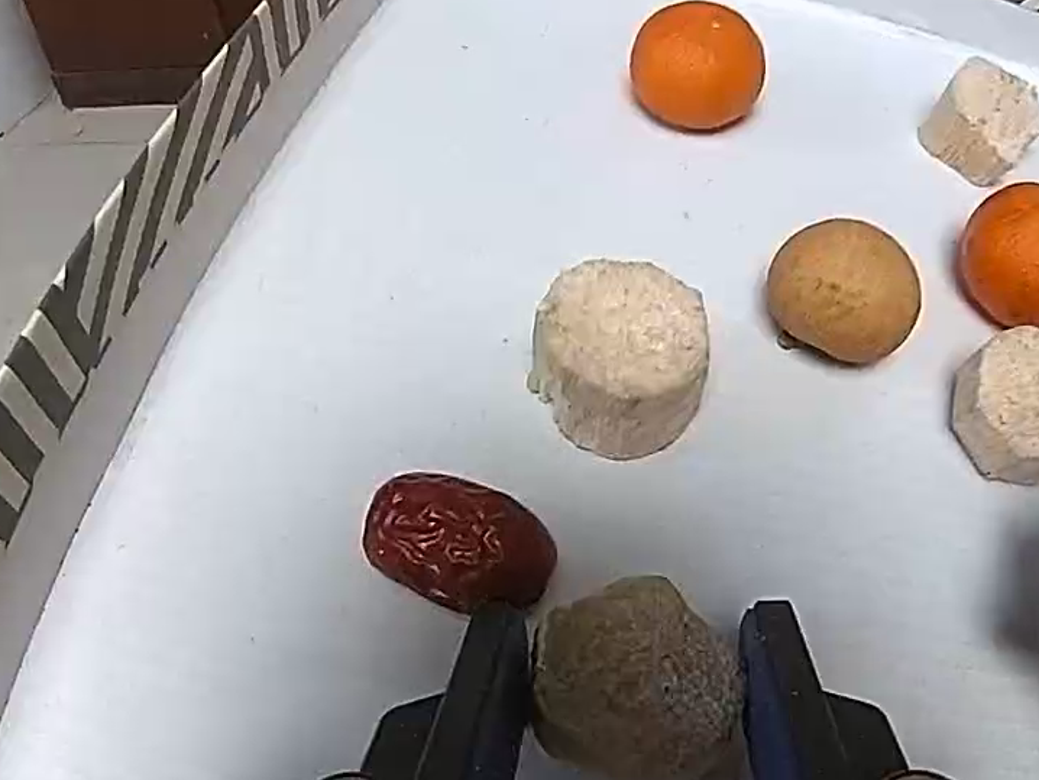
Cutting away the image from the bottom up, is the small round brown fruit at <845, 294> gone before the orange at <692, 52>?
yes
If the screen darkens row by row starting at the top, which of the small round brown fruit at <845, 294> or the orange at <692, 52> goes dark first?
the orange
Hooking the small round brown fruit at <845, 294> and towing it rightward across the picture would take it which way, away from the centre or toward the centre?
away from the centre
